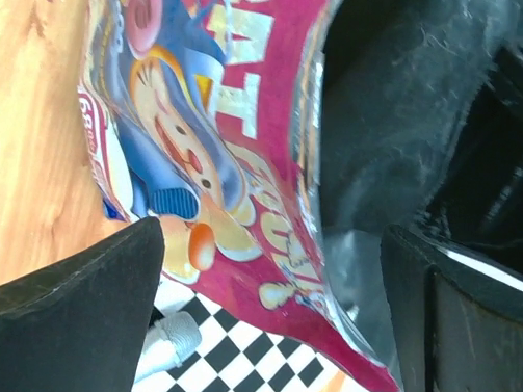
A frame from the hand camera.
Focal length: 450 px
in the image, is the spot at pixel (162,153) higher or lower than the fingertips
higher

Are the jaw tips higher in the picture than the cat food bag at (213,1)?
no

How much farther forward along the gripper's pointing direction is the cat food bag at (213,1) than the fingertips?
6 cm

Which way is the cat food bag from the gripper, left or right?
left

